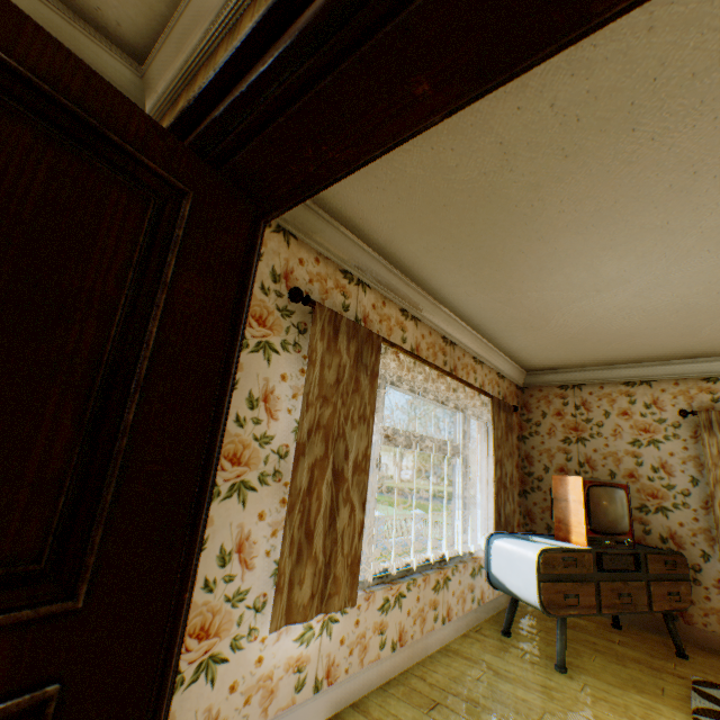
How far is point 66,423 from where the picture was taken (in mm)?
663

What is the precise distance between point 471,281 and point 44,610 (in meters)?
3.29

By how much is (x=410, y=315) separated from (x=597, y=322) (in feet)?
6.79

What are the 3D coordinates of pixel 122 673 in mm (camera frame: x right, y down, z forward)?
(-474, 625, 718)

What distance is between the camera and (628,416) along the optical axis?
487 cm

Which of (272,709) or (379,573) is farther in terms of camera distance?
(379,573)

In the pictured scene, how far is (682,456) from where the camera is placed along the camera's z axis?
4.42 metres

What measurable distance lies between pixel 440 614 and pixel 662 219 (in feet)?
11.9

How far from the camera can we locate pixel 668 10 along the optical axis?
1307mm

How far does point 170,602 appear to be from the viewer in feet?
2.65

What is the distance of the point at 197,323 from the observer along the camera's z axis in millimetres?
909

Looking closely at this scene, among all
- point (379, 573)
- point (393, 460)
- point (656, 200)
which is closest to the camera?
point (656, 200)

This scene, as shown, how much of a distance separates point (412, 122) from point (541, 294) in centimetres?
303

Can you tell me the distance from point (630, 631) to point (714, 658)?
27.0 inches

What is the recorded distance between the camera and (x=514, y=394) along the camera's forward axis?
221 inches

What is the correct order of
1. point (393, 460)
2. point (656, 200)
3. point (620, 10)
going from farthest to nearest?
point (393, 460) → point (656, 200) → point (620, 10)

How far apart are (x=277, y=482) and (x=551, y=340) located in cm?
379

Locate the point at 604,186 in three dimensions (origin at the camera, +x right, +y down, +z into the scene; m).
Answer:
(1.42, -1.01, 2.09)

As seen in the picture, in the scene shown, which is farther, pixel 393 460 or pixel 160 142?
pixel 393 460

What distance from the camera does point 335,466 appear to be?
239cm

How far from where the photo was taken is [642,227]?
239cm

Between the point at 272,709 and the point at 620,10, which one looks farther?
the point at 272,709

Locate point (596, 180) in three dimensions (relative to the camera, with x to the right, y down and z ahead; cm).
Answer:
(136, -103, 206)
